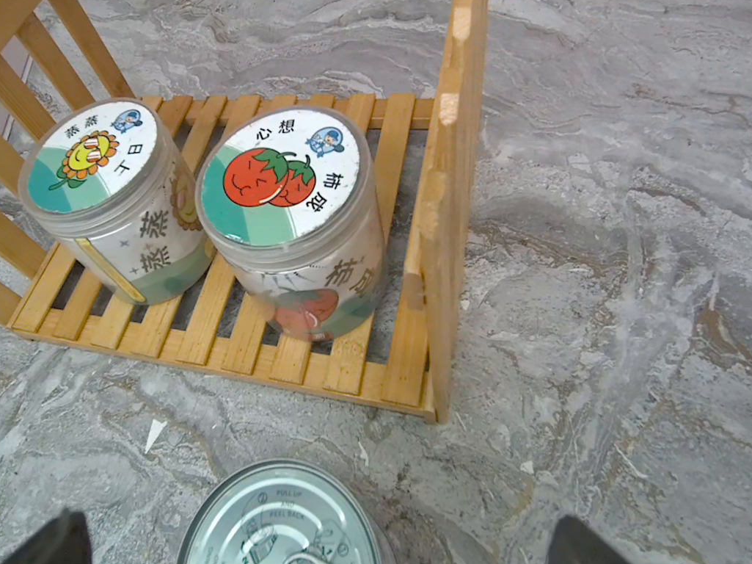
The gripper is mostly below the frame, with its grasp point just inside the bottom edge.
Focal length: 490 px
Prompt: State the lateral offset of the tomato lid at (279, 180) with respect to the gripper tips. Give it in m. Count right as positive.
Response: -0.019

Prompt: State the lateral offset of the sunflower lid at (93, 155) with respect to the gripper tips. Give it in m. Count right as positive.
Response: -0.122

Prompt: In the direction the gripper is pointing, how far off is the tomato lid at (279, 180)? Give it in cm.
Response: 15.4

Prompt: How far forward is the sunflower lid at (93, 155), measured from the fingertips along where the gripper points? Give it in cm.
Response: 19.7

